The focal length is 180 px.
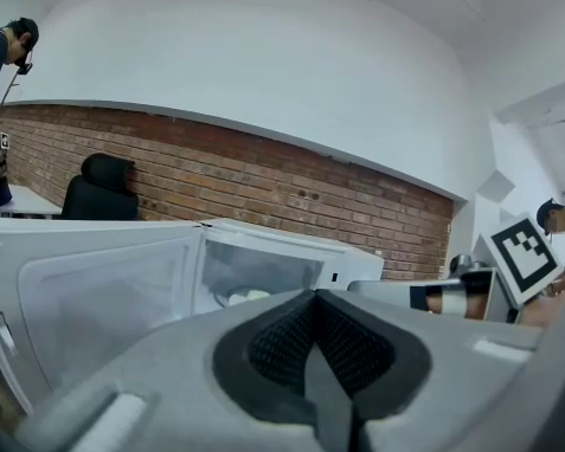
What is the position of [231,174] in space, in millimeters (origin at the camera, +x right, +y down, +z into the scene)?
(-261, -254, 880)

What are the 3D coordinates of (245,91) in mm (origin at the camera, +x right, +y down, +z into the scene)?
(-199, -629, 722)

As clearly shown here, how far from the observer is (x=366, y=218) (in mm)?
933

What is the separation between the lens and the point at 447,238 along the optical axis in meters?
0.981

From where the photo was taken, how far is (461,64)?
772mm

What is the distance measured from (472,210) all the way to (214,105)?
1.685 meters

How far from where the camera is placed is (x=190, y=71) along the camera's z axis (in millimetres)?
697

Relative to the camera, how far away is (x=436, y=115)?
78.1cm

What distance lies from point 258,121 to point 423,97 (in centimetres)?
109.6

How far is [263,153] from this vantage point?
0.882m

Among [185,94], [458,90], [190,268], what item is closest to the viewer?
[190,268]

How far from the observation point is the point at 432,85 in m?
0.768

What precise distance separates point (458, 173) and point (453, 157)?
0.117m

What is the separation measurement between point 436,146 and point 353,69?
709 mm

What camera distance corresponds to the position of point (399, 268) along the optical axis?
96.2 centimetres

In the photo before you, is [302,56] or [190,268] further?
[302,56]

